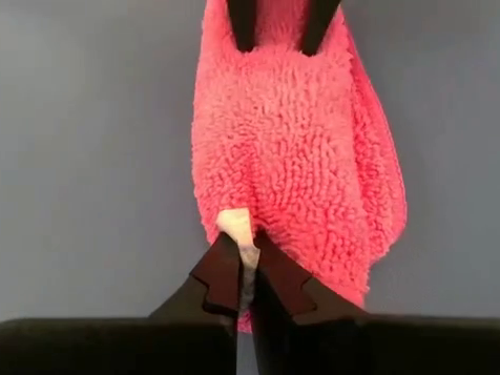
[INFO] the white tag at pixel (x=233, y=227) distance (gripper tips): 0.010 m
